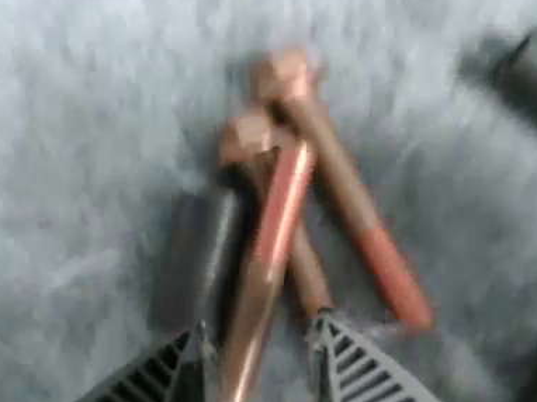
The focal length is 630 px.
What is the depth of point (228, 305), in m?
0.148
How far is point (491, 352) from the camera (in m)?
0.150
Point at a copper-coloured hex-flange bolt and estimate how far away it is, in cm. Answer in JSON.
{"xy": [284, 76], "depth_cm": 14.2}
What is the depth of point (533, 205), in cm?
15.3
